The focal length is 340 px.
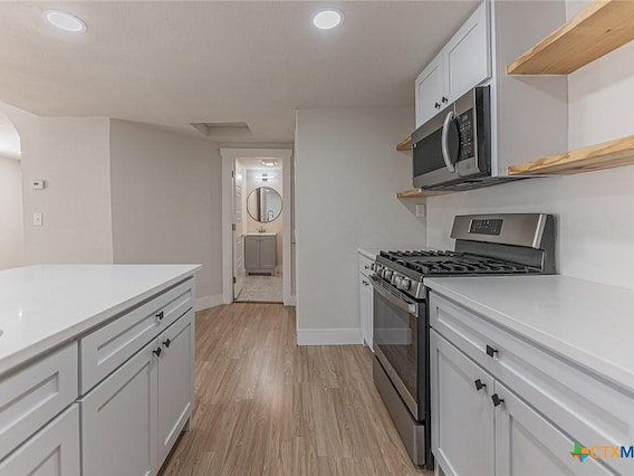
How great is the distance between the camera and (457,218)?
2.35m

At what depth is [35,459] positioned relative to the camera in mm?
757

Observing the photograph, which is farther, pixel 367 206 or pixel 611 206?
pixel 367 206

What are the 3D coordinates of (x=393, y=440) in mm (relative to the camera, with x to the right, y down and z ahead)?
(403, 1074, 1827)

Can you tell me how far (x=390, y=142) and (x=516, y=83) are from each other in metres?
1.74

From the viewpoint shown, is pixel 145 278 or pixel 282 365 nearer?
pixel 145 278

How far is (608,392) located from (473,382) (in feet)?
1.81

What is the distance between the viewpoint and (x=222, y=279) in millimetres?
4770

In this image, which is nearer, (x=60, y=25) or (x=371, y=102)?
(x=60, y=25)

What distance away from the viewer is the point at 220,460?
1.66m

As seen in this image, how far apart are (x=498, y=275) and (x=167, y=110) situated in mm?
3166

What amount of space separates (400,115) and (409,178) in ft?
1.95

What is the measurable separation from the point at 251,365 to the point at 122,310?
1836mm

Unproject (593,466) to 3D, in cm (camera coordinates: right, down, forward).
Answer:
(56, 46, 71)

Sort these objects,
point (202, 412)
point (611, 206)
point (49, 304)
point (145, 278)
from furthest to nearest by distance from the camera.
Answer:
point (202, 412)
point (145, 278)
point (611, 206)
point (49, 304)

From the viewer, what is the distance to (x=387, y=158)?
3274 mm

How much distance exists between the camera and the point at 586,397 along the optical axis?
725 mm

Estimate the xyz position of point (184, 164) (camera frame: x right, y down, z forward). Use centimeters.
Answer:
(-169, -93, 432)

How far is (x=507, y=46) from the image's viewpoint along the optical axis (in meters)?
1.56

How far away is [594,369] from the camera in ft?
2.17

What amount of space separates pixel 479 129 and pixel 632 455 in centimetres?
131

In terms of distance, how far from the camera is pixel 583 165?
1.25 m

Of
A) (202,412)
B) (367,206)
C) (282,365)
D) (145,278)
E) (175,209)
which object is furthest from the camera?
(175,209)
